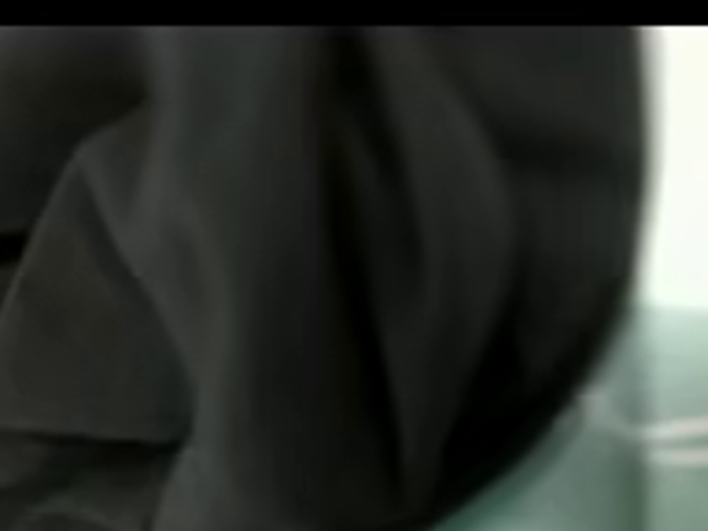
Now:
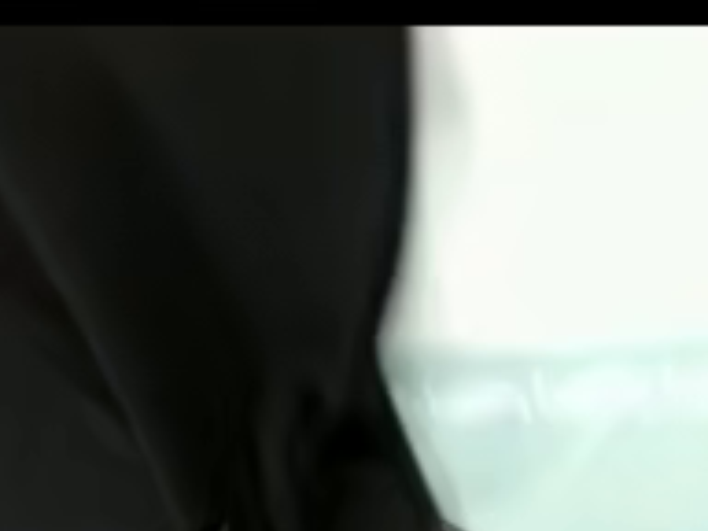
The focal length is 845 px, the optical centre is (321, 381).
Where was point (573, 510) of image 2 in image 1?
out of view
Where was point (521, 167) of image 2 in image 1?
out of view
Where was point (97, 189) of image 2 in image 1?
out of view
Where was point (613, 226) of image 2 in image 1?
out of view
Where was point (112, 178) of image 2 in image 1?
out of view
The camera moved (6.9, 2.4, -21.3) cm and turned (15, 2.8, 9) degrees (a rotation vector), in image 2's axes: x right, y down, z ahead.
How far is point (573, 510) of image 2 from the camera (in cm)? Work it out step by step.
In image 1: out of view, so can't triangulate
Depth ≈ 26.6 cm
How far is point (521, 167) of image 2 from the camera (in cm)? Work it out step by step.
In image 1: out of view, so can't triangulate
Depth ≈ 23.3 cm
